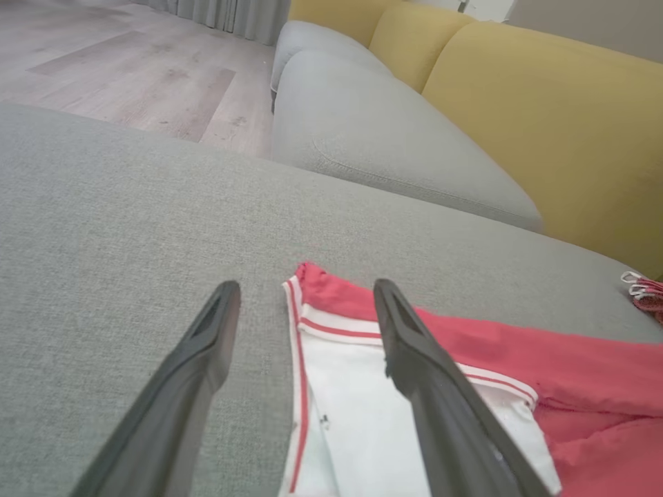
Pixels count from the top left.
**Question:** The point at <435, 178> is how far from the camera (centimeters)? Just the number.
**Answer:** 66.4

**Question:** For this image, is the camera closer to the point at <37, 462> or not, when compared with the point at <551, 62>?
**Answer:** yep

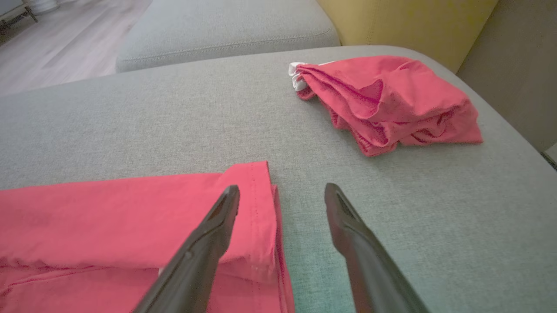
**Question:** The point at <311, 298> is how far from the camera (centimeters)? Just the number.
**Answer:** 14.1

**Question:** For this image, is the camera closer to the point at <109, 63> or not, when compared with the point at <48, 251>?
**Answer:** nope

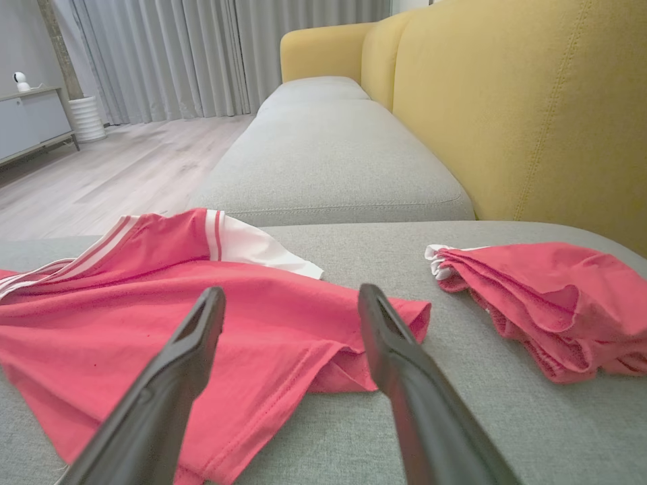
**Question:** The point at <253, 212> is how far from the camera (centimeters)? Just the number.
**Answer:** 59.9

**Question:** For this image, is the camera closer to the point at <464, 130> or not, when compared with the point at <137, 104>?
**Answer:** yep

